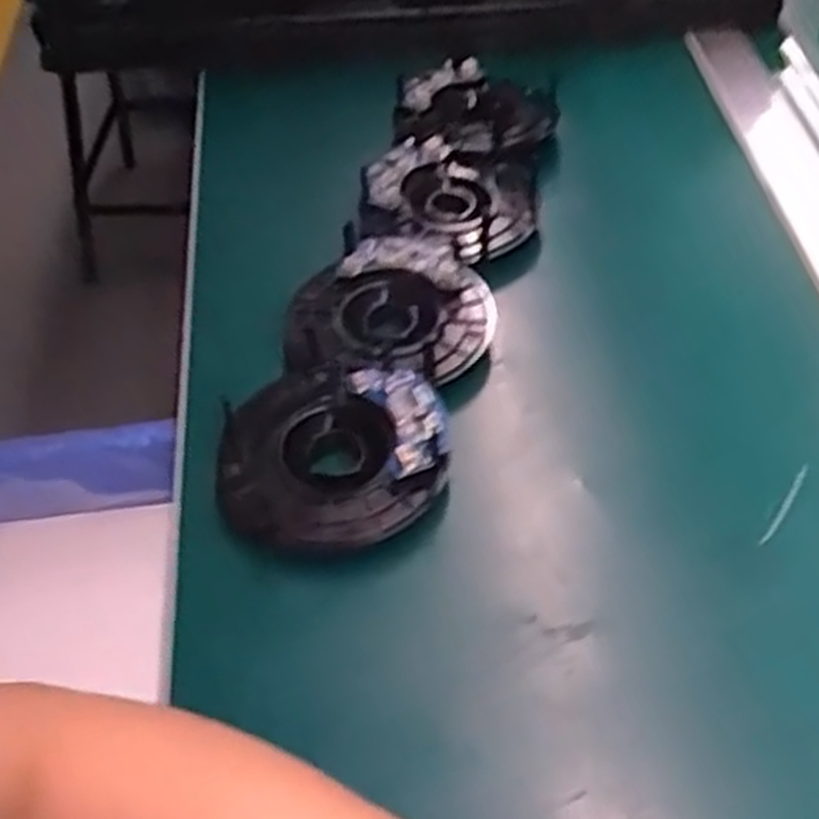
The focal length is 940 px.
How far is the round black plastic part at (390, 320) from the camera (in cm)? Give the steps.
Edge pixels: (286, 312), (498, 312)
True span ≈ 10.7 cm
Span in pixels = 498 - 286 = 212 px
Depth = focal length * true span / span in pixels = 940 * 10.7 / 212 = 47.4 cm
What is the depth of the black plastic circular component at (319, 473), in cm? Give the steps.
Edge pixels: (216, 461), (449, 461)
True span ≈ 10.5 cm
Span in pixels = 449 - 216 = 233 px
Depth = focal length * true span / span in pixels = 940 * 10.5 / 233 = 42.4 cm
